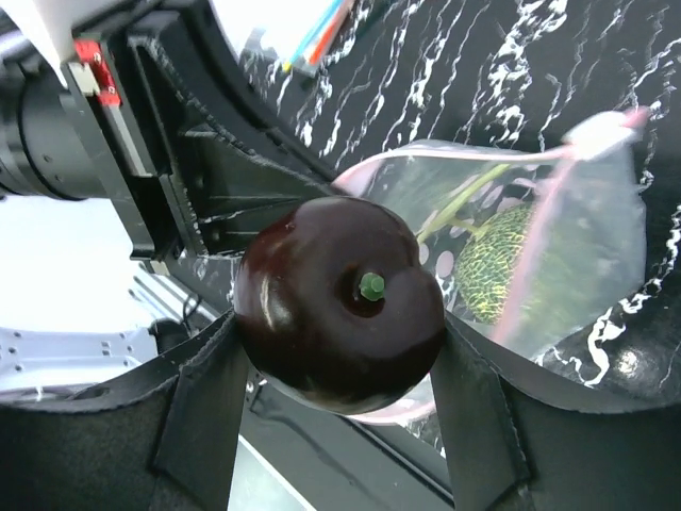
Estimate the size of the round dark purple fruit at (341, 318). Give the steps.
Real size ~ 6.0 cm
Edges: (289, 213), (386, 406)
Size in pixels = sqrt((386 - 289)**2 + (406 - 213)**2) = 216 px
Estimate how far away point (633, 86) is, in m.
0.41
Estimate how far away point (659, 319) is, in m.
0.38
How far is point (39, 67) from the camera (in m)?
0.16
